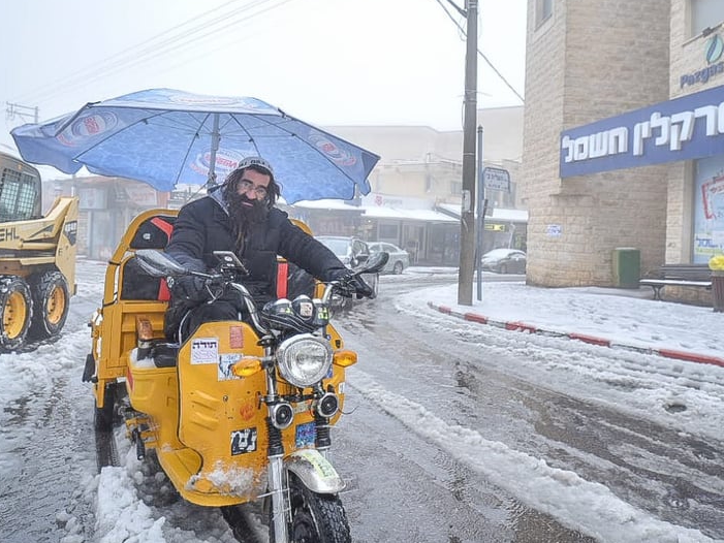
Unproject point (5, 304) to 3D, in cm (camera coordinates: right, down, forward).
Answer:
(-380, 32, 587)

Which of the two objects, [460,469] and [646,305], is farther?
[646,305]

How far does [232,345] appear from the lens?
2.57 m

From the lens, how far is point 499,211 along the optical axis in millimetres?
36980

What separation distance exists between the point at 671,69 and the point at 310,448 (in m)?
14.7

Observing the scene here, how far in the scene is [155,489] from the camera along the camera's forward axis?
328cm

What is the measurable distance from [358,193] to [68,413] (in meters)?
6.63

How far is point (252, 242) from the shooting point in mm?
3369

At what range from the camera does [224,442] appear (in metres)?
2.53

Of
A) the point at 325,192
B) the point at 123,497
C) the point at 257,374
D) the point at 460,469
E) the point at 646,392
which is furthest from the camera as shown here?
the point at 325,192

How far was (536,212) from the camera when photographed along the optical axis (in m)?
16.9

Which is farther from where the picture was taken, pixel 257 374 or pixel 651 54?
pixel 651 54

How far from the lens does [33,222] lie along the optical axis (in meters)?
6.76

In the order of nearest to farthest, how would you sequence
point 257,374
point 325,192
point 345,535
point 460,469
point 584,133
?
point 345,535 → point 257,374 → point 460,469 → point 325,192 → point 584,133

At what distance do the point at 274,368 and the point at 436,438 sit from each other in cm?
230

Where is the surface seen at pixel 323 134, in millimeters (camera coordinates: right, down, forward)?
(-579, -2113, 7982)

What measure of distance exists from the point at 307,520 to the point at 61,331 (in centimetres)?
690

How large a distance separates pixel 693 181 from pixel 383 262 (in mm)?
12370

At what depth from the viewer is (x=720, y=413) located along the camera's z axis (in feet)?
15.9

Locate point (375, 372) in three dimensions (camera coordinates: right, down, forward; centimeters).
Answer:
(16, 113, 627)

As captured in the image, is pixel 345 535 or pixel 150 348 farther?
pixel 150 348

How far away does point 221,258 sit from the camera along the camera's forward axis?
2.73m

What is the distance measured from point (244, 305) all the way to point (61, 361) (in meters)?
4.66
